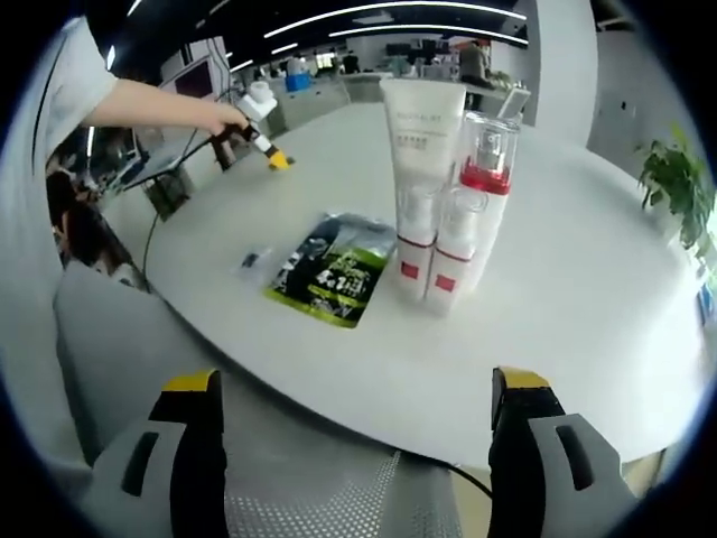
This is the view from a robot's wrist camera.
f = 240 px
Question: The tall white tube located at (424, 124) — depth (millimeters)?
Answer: Its depth is about 137 millimeters.

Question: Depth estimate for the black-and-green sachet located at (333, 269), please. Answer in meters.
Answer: I'd estimate 0.268 meters.

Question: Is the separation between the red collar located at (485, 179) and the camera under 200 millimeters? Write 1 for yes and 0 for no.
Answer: 1

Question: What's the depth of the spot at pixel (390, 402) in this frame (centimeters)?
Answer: I'd estimate 16.9 centimeters.

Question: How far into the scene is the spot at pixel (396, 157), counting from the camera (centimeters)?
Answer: Close to 16.6 centimeters.

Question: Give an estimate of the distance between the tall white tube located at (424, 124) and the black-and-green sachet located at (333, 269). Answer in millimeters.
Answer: It's about 180 millimeters.

